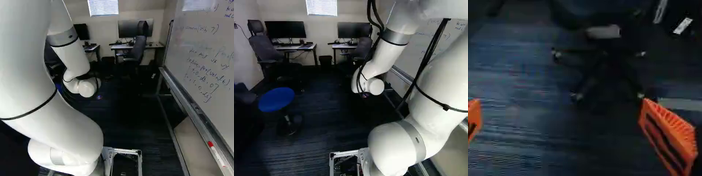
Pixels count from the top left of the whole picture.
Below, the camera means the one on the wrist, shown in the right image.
Query: depth of the spot at 583,3
(1) 258.0 cm
(2) 89.5 cm
(3) 151.9 cm
Result: 2
Query: depth of the spot at 677,47
(1) 163.1 cm
(2) 112.6 cm
(3) 236.0 cm
Result: 1
Query: depth of the spot at 590,78
(1) 275.7 cm
(2) 131.8 cm
Result: 2
Query: depth of the spot at 685,172
(1) 7.3 cm
(2) 13.6 cm
Result: 2
Query: depth of the spot at 537,136
(1) 105.0 cm
(2) 190.6 cm
Result: 1
